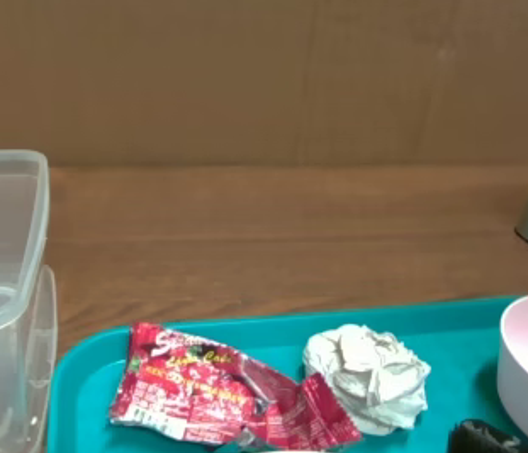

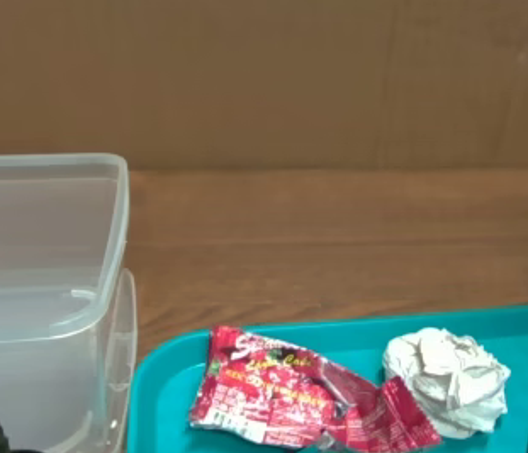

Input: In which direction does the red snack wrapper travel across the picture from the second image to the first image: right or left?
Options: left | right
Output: left
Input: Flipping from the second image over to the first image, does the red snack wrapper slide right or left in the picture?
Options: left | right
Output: left
